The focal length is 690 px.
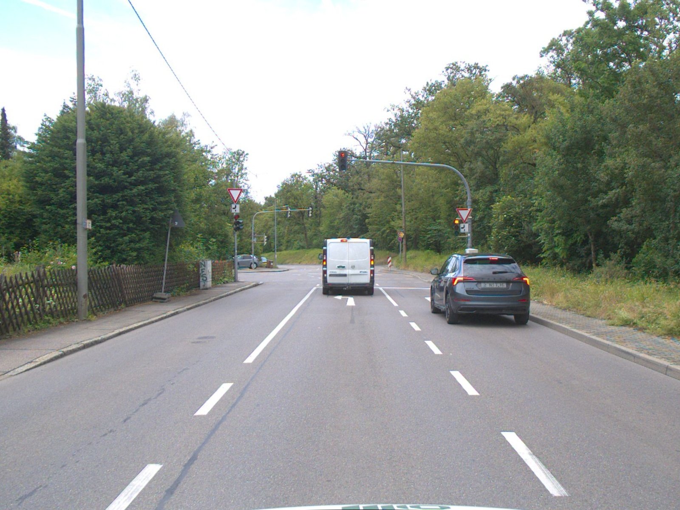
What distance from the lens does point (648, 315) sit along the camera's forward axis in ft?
41.9

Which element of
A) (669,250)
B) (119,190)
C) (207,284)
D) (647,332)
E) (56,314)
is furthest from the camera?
(207,284)

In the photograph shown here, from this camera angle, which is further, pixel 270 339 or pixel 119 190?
pixel 119 190

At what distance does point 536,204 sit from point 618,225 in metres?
8.83

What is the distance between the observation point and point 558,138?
2896 cm

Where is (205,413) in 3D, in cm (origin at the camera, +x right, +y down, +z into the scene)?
(-129, 145, 664)

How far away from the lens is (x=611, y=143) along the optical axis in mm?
28654

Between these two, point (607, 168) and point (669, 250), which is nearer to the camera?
point (669, 250)

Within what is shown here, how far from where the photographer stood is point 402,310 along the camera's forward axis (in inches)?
739

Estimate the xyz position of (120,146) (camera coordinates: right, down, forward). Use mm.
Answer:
(-6148, -2910, 19451)

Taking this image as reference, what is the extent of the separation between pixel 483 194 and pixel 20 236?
2853cm

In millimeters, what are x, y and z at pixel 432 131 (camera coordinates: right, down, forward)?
(6787, -8573, 49908)

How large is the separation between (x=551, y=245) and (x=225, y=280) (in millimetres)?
15341

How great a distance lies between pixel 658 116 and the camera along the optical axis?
22986mm

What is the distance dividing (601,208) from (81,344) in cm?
2309

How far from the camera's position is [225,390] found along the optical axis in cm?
776

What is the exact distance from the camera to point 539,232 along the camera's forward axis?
37.1 meters

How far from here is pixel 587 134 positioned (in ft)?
94.2

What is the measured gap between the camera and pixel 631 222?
89.6 feet

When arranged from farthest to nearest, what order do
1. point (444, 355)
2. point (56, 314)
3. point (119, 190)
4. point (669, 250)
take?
point (669, 250) → point (119, 190) → point (56, 314) → point (444, 355)

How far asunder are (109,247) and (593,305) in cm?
1270

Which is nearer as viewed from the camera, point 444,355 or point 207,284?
point 444,355

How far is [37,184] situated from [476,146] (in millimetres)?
29506
